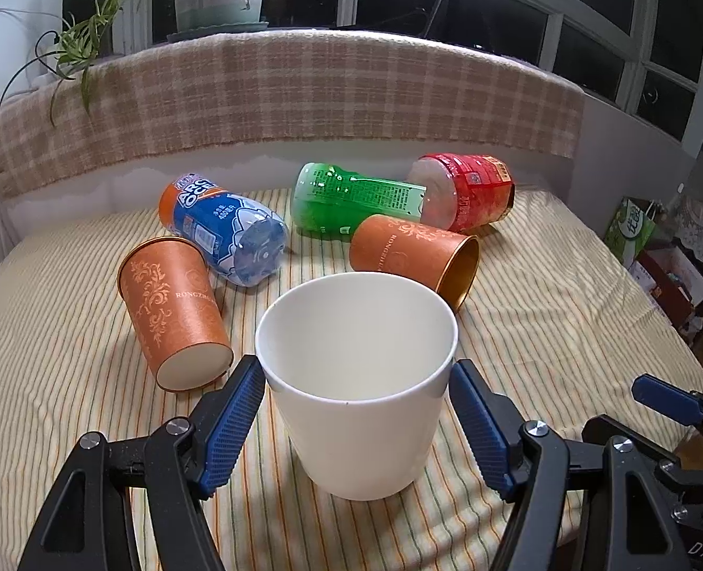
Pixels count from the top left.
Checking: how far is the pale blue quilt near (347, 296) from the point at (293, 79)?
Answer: No pale blue quilt in this image.
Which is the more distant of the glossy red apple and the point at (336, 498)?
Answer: Not in the image.
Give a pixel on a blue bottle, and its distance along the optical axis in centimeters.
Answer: (227, 233), 22.0 centimeters
